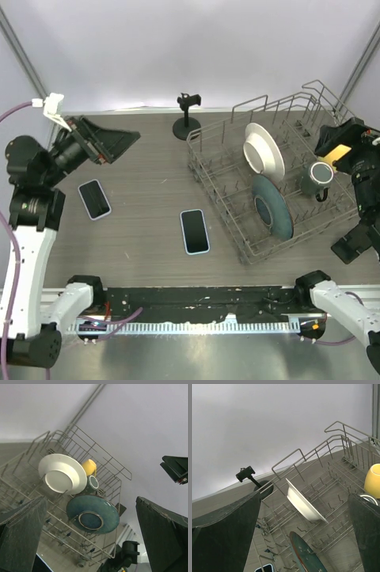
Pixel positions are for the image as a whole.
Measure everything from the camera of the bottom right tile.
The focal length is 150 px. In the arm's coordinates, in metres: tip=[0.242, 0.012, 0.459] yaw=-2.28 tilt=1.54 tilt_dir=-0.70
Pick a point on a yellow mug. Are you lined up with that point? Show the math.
Yellow mug: at (379, 482)
Going straight down, the gripper lands at: (351, 565)
Gap right in the picture ≈ 0.136 m
Gap up in the picture ≈ 0.209 m
Picture right, in the arm's axes = (cos(yaw), sin(yaw)) = (cos(-2.28), sin(-2.28)) = (-0.651, -0.759)
Picture up, in the arm's axes = (-sin(yaw), cos(yaw)) = (0.759, -0.651)
Move = gap right · picture right + gap up · picture up = 0.136 · (-0.651, -0.759) + 0.209 · (0.759, -0.651) = (0.070, -0.239) m
New position = tip + move = (0.242, 0.012) + (0.070, -0.239) = (0.312, -0.227) m
Distance to move = √(0.070² + (-0.239)²) = 0.249 m
Lined up (within 0.02 m)? 0.249 ≥ 0.02, so no
